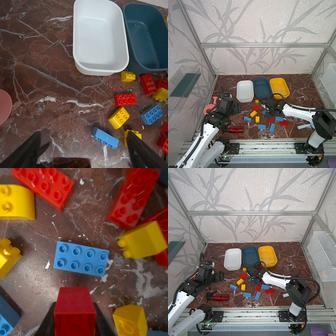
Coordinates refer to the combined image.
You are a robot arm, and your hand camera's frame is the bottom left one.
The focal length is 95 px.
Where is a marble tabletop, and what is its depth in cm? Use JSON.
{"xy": [32, 272], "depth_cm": 13.4}
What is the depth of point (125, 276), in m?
0.138
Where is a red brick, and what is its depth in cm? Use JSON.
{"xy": [74, 314], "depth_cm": 7.1}
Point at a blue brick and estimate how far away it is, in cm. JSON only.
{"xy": [81, 258], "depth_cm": 11.4}
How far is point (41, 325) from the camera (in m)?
0.064
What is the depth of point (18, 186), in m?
0.108
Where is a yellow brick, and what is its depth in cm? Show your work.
Position in the image: (130, 320)
Edge pixels: (115, 325), (145, 318)
Span in pixels = sqrt((145 - 115)^2 + (325 - 318)^2) = 31 px
Real span: about 4.1 cm
Depth = focal length * real span / span in pixels = 95 * 4.1 / 31 = 12.6 cm
